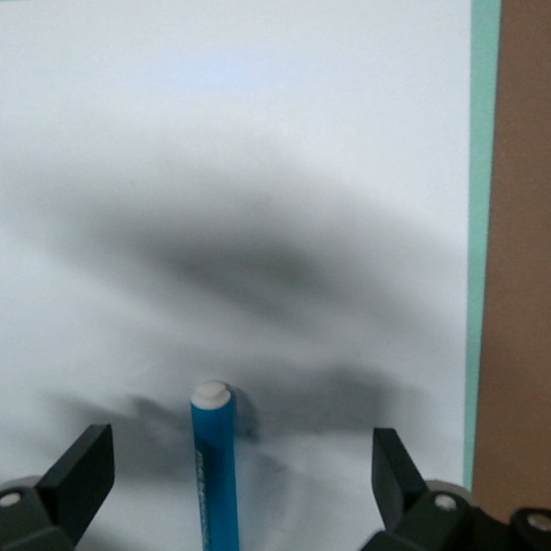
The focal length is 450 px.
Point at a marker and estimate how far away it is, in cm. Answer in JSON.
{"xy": [214, 464], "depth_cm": 17.2}
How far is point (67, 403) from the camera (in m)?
0.180
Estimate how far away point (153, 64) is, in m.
0.156
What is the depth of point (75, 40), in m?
0.155
